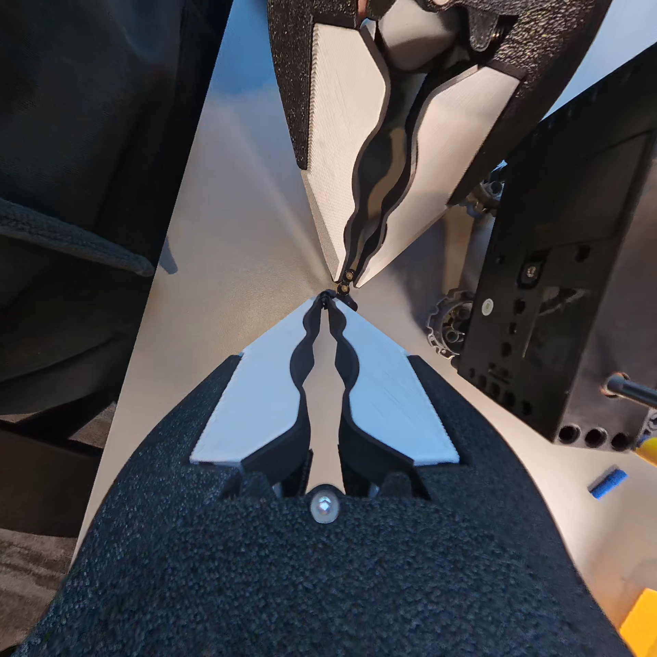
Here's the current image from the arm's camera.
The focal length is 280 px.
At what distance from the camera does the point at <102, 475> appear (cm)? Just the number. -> 18.2
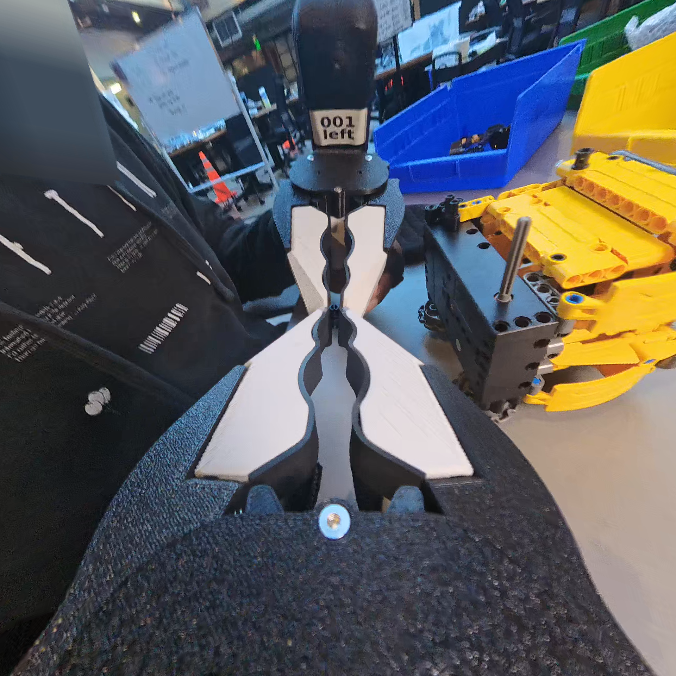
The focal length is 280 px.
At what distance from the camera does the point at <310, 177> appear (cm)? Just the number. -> 20.5
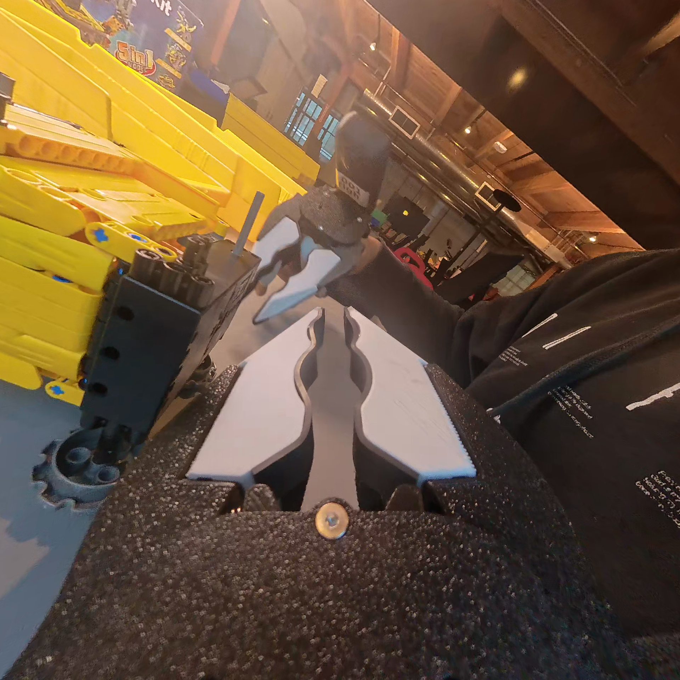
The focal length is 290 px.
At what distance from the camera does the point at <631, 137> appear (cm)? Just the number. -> 285.9
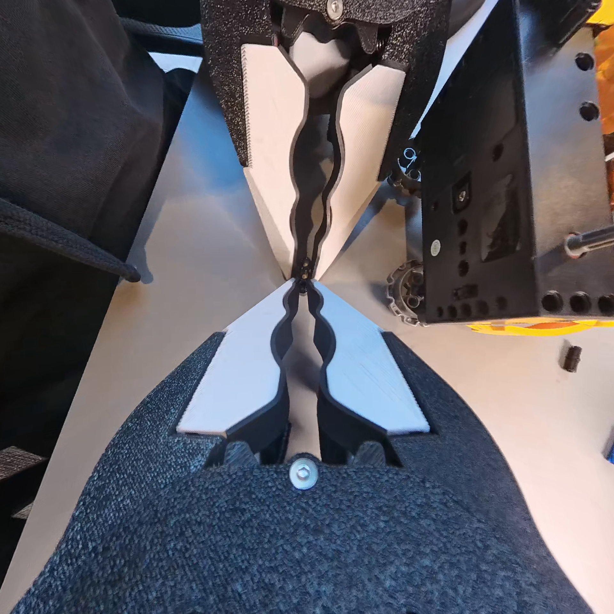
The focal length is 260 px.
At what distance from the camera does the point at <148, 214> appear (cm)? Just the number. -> 17.0
